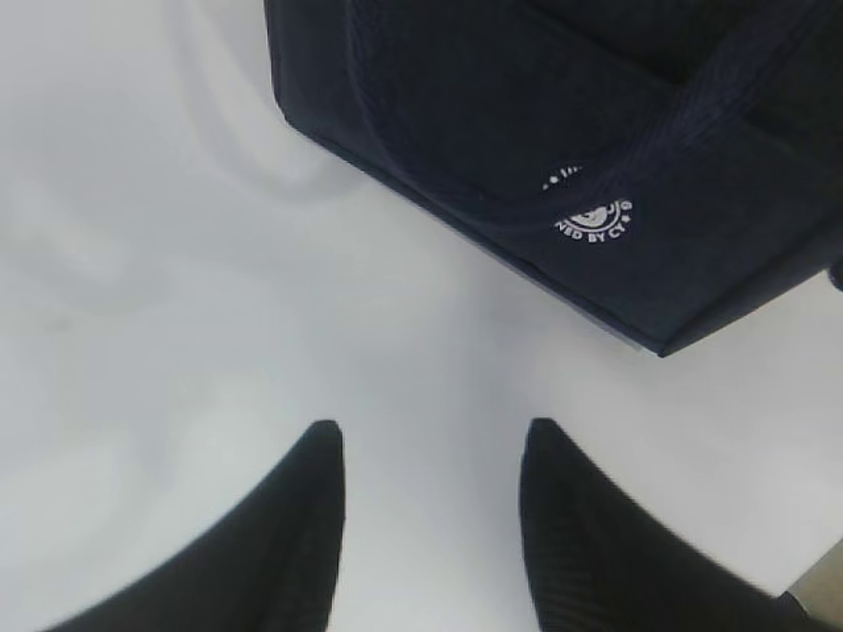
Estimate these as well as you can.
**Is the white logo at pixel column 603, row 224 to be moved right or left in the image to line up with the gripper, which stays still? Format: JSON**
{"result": "left"}

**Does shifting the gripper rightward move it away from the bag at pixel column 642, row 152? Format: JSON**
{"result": false}

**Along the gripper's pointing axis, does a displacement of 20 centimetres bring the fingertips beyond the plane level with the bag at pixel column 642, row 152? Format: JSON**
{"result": true}

